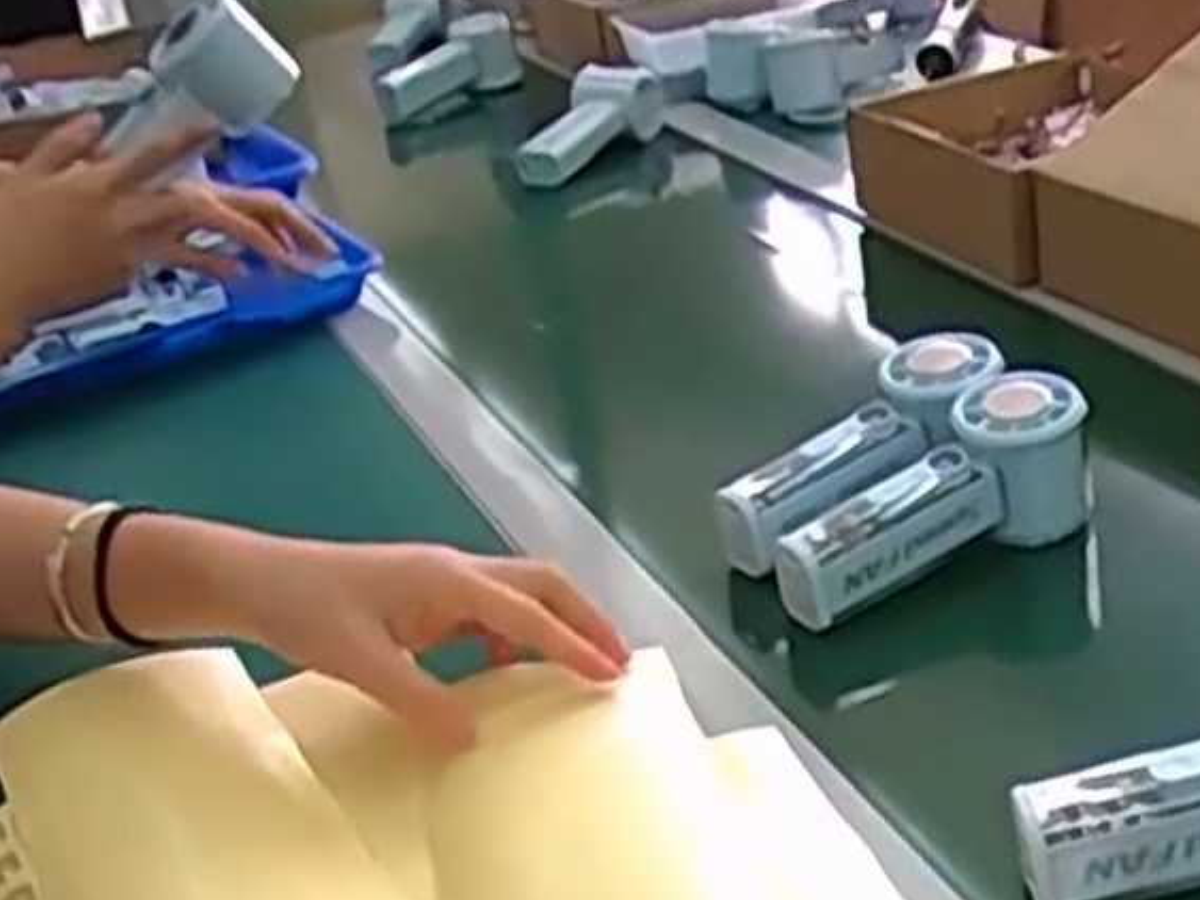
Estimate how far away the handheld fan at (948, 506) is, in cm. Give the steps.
Endpoints: (773, 555), (1085, 436)
Actual span ≈ 14.3 cm
Span in the image = √((1085 − 773)² + (555 − 436)²) = 334 px
Focal length ≈ 1690 px
Distance = focal length × actual span ÷ span in the image = 1690 × 14.3 ÷ 334 = 72.4 cm
